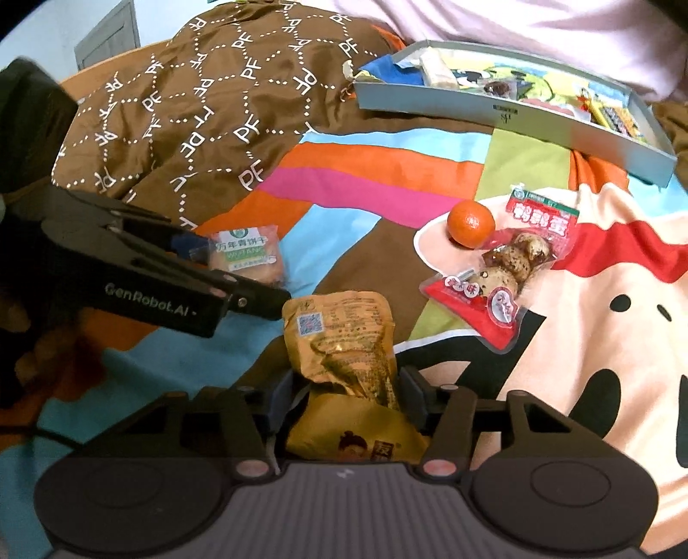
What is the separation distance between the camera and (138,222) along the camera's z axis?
6.41 inches

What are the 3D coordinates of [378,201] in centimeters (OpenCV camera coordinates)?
(2.6, -8.1, 25.2)

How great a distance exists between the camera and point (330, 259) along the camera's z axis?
214 millimetres

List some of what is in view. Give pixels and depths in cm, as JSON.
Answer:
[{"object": "crumpled yellow foil snack pouch", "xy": [345, 344], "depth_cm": 14.0}]

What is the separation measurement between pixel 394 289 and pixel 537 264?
0.324 ft

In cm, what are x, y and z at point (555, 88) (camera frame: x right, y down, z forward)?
(28.6, -29.0, 29.3)

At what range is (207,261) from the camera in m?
0.188

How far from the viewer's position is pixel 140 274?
97 mm

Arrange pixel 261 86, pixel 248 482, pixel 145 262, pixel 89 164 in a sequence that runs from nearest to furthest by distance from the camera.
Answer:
pixel 248 482, pixel 145 262, pixel 89 164, pixel 261 86

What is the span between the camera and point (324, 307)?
15.1 centimetres

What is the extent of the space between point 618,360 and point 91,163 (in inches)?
18.34

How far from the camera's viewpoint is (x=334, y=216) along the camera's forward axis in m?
0.249

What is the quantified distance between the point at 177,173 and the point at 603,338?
37.7 centimetres

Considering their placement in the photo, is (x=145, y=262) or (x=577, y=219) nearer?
(x=145, y=262)

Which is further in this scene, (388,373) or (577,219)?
(577,219)

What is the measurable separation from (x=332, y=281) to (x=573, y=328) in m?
0.152

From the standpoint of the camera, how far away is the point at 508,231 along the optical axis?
21.6cm

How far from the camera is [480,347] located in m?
0.155
